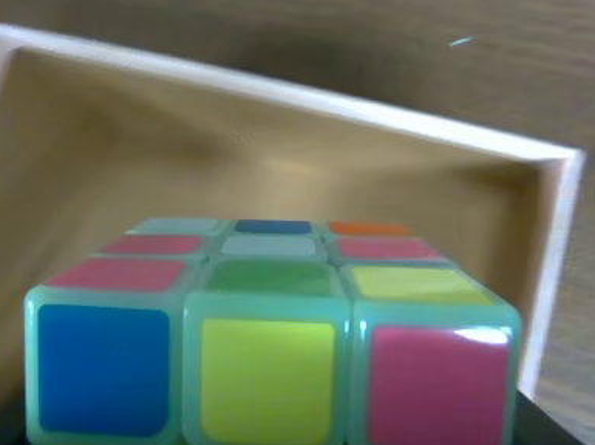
Query: Which side of the container at [105, 136] do I nudge, left or right, so it ends up closer to the middle of the image?
Result: left
Query: Assuming x increases rightward, does the colourful puzzle cube at [105, 309] have a smaller x-coordinate than the image's centre pixel?
Result: yes
Query: Which direction, right or left, would a camera pan that heads toward the container at [105, 136]?
Result: left
